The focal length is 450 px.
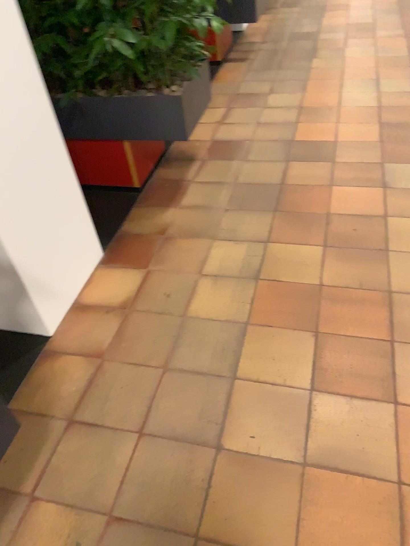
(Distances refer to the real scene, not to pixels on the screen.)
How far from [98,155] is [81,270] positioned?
31.9 inches

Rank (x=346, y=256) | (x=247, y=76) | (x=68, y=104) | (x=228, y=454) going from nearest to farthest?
1. (x=228, y=454)
2. (x=346, y=256)
3. (x=68, y=104)
4. (x=247, y=76)

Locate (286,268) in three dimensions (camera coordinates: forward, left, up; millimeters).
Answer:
(1923, -347, -7)

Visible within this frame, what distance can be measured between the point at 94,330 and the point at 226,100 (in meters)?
2.27

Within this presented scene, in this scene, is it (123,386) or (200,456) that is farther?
(123,386)

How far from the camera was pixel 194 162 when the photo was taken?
269 centimetres

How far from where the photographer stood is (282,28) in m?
4.66

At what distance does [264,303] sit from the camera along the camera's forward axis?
1785 millimetres

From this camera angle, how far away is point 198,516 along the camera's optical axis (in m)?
1.23

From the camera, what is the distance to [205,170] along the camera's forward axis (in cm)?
261

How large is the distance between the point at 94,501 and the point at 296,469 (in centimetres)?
58

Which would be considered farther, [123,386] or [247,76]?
[247,76]

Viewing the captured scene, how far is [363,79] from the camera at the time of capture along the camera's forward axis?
3398mm

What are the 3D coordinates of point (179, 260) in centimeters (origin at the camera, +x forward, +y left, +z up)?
(205, 11, 3)

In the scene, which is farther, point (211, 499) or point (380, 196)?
point (380, 196)

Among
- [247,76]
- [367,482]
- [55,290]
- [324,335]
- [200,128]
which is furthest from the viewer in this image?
[247,76]

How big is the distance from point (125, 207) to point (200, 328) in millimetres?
978

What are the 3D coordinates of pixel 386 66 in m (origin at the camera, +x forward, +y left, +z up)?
(3.55, -1.42, 1.57)

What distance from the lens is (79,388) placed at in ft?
5.17

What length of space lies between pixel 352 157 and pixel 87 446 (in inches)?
79.6

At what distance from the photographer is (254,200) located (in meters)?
2.34

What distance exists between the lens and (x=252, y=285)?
1.87 metres

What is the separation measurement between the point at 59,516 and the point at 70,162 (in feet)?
5.53
